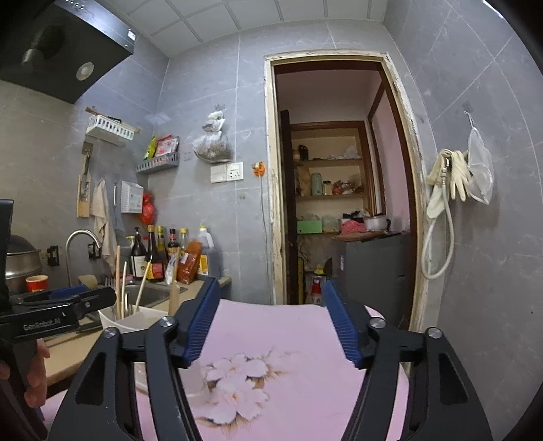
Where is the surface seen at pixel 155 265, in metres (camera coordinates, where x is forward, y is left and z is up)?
(0.850, 0.524, -0.180)

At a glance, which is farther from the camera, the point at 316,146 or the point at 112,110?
the point at 316,146

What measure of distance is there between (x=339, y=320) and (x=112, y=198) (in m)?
1.128

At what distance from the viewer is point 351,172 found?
2.158m

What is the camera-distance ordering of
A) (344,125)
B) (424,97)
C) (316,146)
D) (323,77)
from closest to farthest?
1. (424,97)
2. (323,77)
3. (344,125)
4. (316,146)

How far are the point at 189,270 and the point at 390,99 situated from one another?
140.9 centimetres

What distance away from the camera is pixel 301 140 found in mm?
2263

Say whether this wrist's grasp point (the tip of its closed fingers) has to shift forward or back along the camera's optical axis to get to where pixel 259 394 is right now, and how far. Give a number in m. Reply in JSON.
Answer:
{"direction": "forward", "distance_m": 0.106}

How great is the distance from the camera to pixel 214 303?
104mm

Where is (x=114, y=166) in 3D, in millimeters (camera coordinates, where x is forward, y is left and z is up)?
(834, 806, 311)

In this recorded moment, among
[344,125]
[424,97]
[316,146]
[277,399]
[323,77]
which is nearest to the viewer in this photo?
[277,399]

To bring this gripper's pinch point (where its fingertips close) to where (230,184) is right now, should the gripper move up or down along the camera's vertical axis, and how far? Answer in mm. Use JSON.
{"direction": "up", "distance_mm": 237}

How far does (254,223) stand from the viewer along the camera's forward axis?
37.76 inches

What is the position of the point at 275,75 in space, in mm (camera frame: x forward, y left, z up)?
(1004, -38, 893)

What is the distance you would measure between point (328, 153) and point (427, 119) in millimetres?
1494

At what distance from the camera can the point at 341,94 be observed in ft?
5.973

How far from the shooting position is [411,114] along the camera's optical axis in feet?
2.531

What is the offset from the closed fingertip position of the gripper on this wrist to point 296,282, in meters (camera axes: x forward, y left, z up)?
(1.623, -0.233, -0.447)

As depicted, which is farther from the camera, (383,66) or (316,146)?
(316,146)

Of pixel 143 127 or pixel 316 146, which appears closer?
pixel 143 127

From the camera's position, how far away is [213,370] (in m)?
0.290

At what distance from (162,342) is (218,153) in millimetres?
962

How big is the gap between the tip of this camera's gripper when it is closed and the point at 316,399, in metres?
0.230

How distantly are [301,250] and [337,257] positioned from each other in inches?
29.93

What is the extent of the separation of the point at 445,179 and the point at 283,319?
808 millimetres

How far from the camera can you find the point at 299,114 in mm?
2115

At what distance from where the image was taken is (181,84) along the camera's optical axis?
3.479 feet
